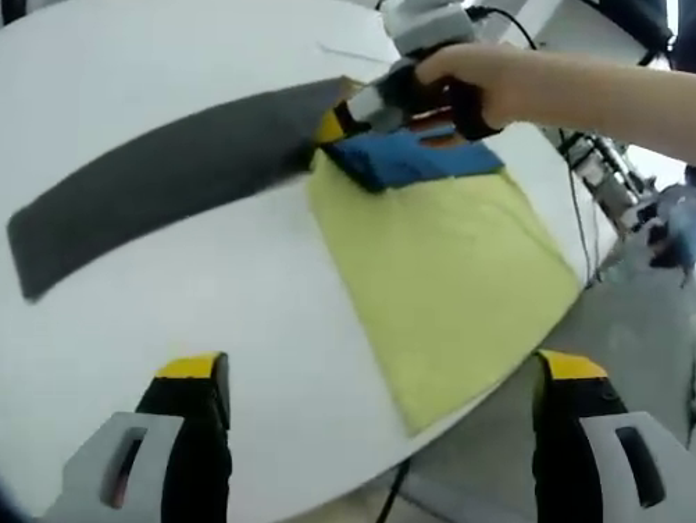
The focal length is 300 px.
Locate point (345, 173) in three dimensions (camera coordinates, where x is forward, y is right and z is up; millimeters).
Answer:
(282, -4, 87)

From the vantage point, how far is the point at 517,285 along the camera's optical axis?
11.64 inches

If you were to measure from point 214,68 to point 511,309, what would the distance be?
18.47 inches

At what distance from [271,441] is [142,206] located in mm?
188

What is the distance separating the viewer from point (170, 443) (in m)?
0.057

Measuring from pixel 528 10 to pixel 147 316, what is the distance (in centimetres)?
487.5

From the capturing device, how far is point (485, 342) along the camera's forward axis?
23.8 centimetres

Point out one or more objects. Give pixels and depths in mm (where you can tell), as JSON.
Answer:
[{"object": "white round table", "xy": [89, 59]}, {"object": "dark grey sleeve", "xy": [159, 177], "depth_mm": 203}, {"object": "blue sleeve", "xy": [409, 160], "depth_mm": 332}]

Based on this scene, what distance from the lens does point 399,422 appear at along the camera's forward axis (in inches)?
7.09

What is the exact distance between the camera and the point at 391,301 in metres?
0.228

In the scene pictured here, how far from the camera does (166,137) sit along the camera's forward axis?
0.736 feet

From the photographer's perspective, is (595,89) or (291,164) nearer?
(595,89)

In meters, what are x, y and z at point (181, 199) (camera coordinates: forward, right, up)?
(0.203, -0.133, 0.045)

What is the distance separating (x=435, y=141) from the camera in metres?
0.255

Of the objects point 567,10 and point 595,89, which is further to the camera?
point 567,10

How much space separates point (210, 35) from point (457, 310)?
1.802ft

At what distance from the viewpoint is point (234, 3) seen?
468 mm

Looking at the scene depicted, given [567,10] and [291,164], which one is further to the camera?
[567,10]
